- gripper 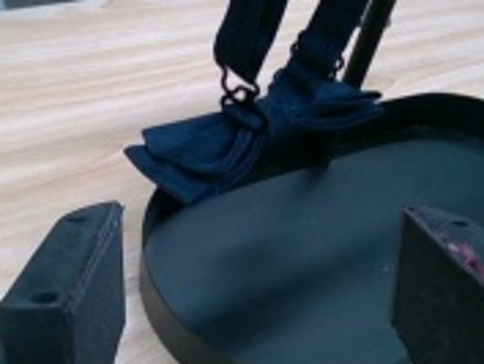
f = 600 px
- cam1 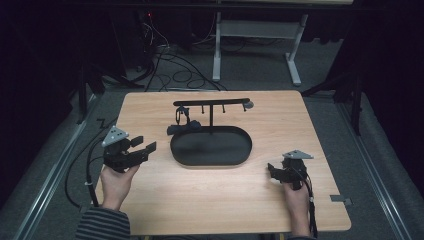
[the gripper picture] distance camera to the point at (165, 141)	23.5 centimetres
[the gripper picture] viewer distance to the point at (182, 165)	21.8 centimetres
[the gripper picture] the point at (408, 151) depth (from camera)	41.1 centimetres
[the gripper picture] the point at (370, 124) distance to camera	40.2 centimetres
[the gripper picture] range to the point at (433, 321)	9.0 centimetres
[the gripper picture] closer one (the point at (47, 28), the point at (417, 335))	the point at (417, 335)
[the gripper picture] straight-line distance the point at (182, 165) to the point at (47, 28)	27.9 centimetres
